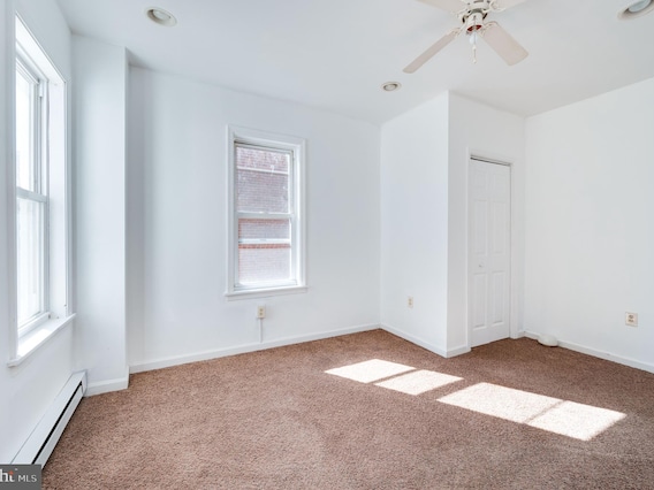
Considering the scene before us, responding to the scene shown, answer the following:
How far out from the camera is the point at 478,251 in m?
3.28

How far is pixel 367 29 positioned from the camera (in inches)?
81.7

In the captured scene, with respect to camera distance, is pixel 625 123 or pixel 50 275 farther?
pixel 625 123

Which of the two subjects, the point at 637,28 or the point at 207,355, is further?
the point at 207,355

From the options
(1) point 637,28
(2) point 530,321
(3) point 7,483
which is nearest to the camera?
(3) point 7,483

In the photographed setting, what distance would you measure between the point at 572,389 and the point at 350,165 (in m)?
2.96

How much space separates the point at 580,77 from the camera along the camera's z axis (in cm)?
265

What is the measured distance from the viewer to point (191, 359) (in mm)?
2842

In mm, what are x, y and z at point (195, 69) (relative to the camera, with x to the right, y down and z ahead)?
(-1137, -1514, 2649)

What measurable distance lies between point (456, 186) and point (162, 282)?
2.93m

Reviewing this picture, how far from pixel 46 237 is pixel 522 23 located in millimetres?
3438

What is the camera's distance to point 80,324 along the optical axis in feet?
7.47

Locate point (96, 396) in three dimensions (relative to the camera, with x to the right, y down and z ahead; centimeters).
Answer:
(-169, 111, 226)

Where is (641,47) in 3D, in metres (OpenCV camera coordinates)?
(2.32, -1.45, 2.22)

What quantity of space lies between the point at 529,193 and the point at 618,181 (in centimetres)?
81

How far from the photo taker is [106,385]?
2.31 metres

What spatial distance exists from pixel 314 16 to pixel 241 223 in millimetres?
1907

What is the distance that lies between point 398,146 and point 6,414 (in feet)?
12.3

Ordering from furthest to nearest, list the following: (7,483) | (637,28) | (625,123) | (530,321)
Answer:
(530,321) > (625,123) > (637,28) > (7,483)

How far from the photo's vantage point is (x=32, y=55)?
1795mm

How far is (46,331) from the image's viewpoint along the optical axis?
1.84 metres

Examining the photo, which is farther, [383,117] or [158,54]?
[383,117]

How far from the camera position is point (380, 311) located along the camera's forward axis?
12.9 ft
